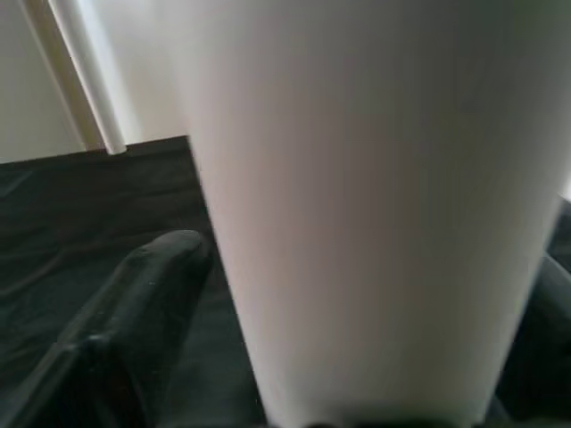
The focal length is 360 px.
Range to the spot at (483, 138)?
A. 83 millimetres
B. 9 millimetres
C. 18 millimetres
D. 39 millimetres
D. 39 millimetres

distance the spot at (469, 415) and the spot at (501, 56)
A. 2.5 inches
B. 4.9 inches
A. 2.5 inches

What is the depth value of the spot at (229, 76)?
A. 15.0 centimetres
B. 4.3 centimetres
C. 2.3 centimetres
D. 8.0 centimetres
B. 4.3 centimetres

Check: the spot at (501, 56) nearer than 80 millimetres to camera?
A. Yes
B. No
A. Yes

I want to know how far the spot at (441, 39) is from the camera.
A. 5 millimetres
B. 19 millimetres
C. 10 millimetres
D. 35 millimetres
D. 35 millimetres

